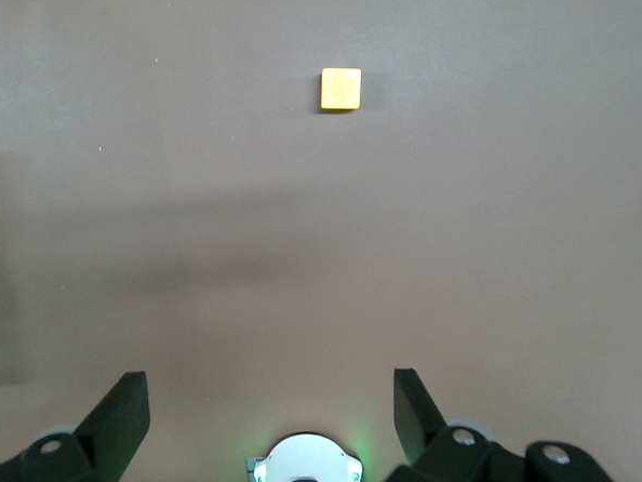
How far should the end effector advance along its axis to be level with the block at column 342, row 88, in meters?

0.401 m more.

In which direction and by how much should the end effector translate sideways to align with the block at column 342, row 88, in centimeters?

For the block at column 342, row 88: 7.1 cm to the right.

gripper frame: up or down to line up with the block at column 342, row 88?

To aim directly at the block at column 342, row 88, the end effector must shift, in its own frame, up.

